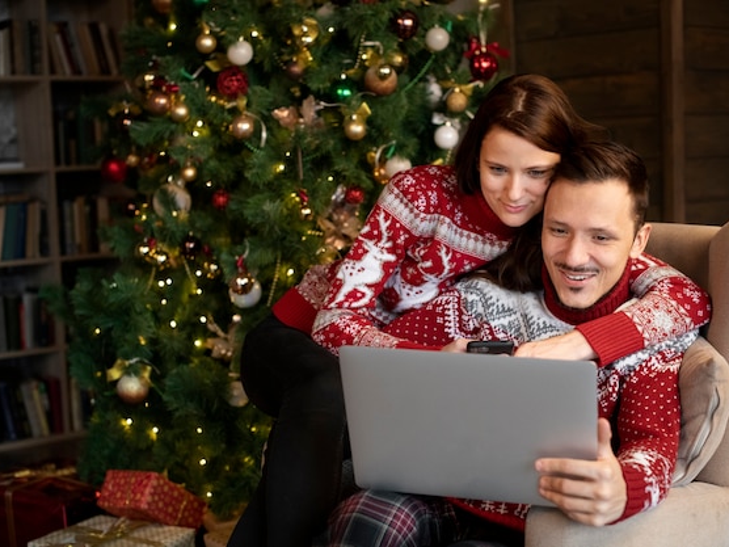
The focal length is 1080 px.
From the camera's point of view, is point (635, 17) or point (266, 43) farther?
point (635, 17)

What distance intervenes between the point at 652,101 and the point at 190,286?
1.67 m

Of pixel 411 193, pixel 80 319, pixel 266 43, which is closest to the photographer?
pixel 411 193

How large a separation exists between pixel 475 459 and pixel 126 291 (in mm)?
1797

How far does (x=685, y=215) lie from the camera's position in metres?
3.59

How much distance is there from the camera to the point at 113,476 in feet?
9.32

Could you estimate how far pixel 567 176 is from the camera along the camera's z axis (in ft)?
5.58

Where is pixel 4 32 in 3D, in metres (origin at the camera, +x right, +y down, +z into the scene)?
(-1.38, -0.93, 4.14)

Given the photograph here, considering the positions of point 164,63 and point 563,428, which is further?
point 164,63

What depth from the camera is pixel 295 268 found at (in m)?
2.87

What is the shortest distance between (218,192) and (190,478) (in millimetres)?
831

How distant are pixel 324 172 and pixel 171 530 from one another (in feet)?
3.28

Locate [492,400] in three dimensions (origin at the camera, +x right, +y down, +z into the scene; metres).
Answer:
(0.17, 0.17, 1.40)

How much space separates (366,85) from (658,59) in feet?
4.10

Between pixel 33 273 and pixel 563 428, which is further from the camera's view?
pixel 33 273

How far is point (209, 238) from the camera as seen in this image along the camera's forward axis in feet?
9.93

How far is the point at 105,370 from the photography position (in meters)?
3.33

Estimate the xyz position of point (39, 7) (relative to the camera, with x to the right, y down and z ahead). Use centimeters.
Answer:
(-126, -103, 418)

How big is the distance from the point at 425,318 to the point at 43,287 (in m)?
1.79

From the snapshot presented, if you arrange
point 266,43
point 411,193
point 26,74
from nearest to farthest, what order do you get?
point 411,193
point 266,43
point 26,74

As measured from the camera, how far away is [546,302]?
1.83 m

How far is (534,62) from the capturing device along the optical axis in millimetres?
3920

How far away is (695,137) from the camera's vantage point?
3.59 m
